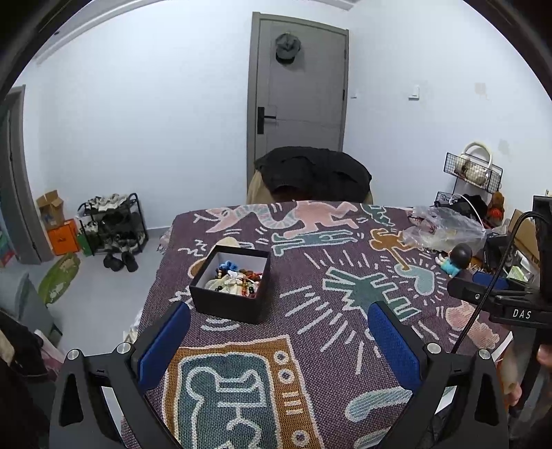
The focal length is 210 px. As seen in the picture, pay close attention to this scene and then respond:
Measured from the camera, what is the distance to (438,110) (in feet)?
2.422

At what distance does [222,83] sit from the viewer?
1.314 metres

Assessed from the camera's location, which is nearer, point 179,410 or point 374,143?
point 179,410

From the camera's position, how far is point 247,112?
1490 millimetres

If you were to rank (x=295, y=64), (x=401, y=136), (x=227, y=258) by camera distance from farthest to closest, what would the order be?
(x=295, y=64) → (x=401, y=136) → (x=227, y=258)

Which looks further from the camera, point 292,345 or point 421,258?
point 421,258

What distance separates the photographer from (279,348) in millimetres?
273

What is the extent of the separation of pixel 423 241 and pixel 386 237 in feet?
0.368

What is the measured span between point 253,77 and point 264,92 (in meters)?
0.168

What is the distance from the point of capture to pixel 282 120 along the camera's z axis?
62.55 inches

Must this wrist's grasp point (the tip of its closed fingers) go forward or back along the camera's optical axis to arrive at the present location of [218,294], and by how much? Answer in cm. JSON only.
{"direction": "forward", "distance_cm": 15.4}

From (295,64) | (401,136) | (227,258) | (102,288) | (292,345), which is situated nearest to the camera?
(292,345)

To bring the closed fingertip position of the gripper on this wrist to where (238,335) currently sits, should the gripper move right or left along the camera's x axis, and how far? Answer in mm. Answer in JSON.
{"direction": "left", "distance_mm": 58}

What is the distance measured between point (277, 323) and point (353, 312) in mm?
131

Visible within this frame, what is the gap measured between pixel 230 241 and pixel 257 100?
1.480 m

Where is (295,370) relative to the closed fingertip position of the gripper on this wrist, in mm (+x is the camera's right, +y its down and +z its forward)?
(23, 136, 113)

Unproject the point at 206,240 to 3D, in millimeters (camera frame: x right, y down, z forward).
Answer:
(-177, 0, 506)

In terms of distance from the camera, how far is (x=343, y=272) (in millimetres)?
424

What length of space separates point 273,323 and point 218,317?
3.45 inches

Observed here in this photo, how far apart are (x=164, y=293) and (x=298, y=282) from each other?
0.820 feet

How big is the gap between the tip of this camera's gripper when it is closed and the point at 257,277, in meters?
0.236

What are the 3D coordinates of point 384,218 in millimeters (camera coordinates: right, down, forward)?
(359, -75, 651)

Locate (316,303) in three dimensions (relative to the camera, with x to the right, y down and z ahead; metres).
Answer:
(0.067, 0.109, 0.350)

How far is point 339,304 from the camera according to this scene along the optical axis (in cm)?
34.8

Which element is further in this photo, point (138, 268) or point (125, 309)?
point (138, 268)

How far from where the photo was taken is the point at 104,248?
151.9cm

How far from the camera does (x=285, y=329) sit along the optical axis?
0.996 ft
